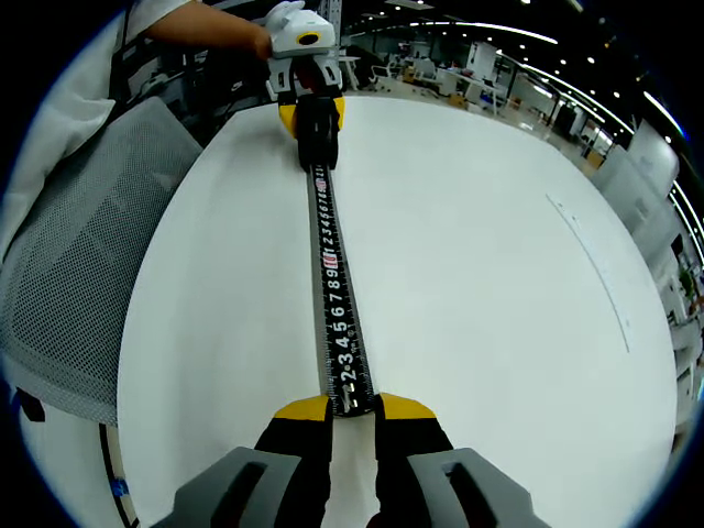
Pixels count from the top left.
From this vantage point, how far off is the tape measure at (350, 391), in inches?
Approximately 4.5 inches.

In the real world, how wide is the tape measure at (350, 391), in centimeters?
Around 2.6 centimeters, I'd say.

